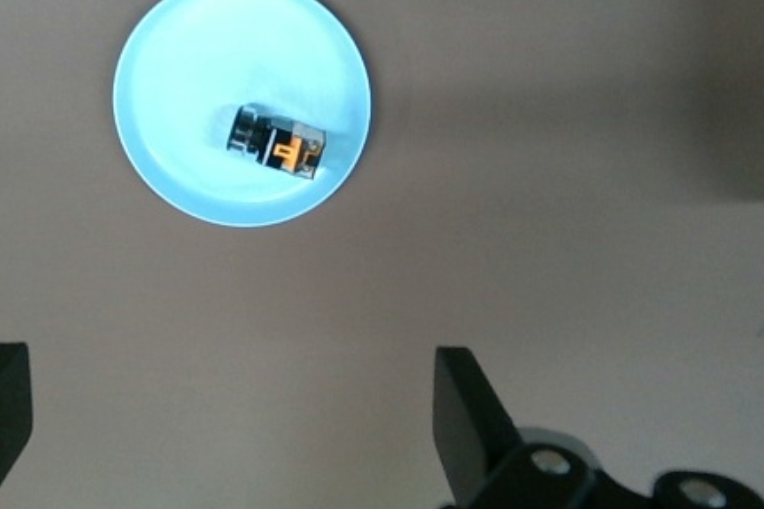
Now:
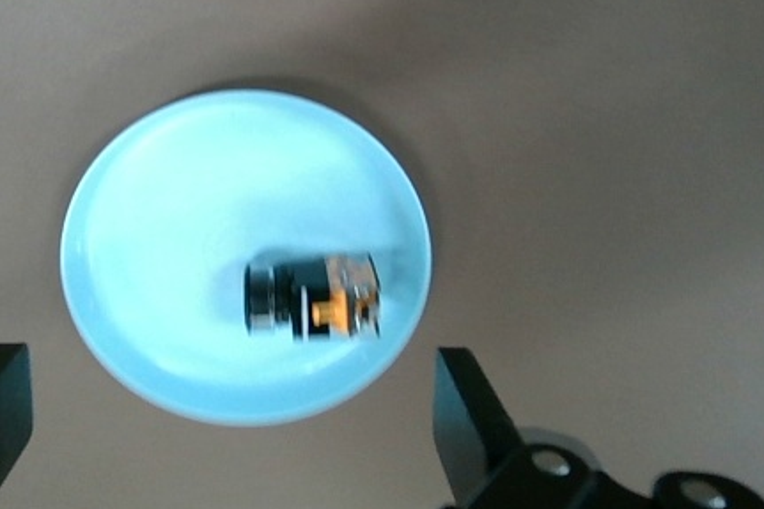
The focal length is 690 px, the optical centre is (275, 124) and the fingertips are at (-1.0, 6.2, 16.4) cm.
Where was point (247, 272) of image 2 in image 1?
[239, 110]
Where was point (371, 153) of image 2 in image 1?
[346, 51]
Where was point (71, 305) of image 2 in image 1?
[115, 106]
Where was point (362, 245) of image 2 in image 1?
[321, 121]
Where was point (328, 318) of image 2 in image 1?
[284, 153]
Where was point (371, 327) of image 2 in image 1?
[310, 171]
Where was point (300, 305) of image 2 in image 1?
[268, 140]
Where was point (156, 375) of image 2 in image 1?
[154, 169]
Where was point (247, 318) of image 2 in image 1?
[229, 143]
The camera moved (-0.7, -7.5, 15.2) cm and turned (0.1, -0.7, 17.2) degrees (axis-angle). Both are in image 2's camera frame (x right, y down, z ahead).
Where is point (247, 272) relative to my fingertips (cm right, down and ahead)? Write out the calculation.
Same point in image 1: (239, 110)
Lens distortion: small
Corrected for the turn = (239, 110) rotated by (-0.1, 0.7, -17.2) degrees = (245, 121)
Parallax in y = 121 - 272 = -151 px
Pixels from centre = 121 - 124 = -3 px
Depth = (focal length * move down - pixels from centre * move ahead) / parallax = (690 * (-7.5) - (-3) * 15.2) / (-151) = (-5175 - (-45.6)) / (-151) = -5129.4 / (-151) = 34.0 cm
Right of the camera = (x - centre x) * depth / focal length = (247 - 275) * 34.0 / 690 = -1.4 cm
Down from the camera = (y - centre y) * depth / focal length = (272 - 124) * 34.0 / 690 = 7.3 cm
From the fingertips = (right, down, depth) - fingertips = (-1.4, 7.3, 34.0) - (-1.0, 6.2, 16.4) = (-0.4, 1.1, 17.6) cm
Between the fingers? no
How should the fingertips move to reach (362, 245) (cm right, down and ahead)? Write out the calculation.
Same point in image 1: (321, 121)
Lens distortion: small
Corrected for the turn = (321, 121) rotated by (-0.1, 0.7, -17.2) degrees = (327, 107)
Parallax in y = 107 - 245 = -138 px
Pixels from centre = 107 - 124 = -17 px
Depth = (focal length * move down - pixels from centre * move ahead) / parallax = (690 * (-7.5) - (-17) * 15.2) / (-138) = (-5175 - (-258.4)) / (-138) = -4916.6 / (-138) = 35.6 cm
Right of the camera = (x - centre x) * depth / focal length = (362 - 275) * 35.6 / 690 = 4.5 cm
Down from the camera = (y - centre y) * depth / focal length = (245 - 124) * 35.6 / 690 = 6.2 cm
From the fingertips = (right, down, depth) - fingertips = (4.5, 6.2, 35.6) - (-1.0, 6.2, 16.4) = (5.5, 0.0, 19.2) cm
Between the fingers? no
